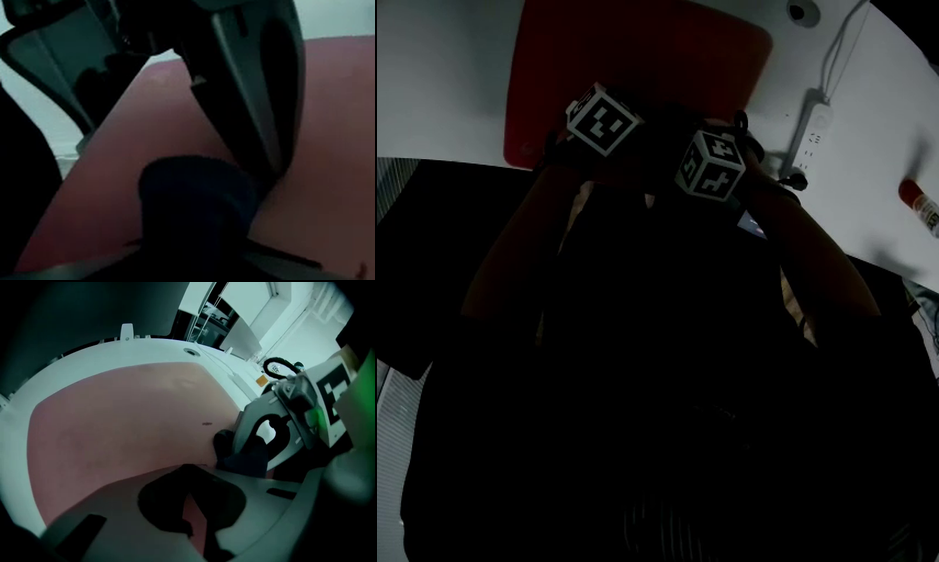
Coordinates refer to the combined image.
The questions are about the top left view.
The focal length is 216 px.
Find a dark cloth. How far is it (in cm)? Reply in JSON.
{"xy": [191, 209], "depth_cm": 9.7}
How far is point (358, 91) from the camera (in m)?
0.16
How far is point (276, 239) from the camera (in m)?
0.10
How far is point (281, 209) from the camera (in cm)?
11.4
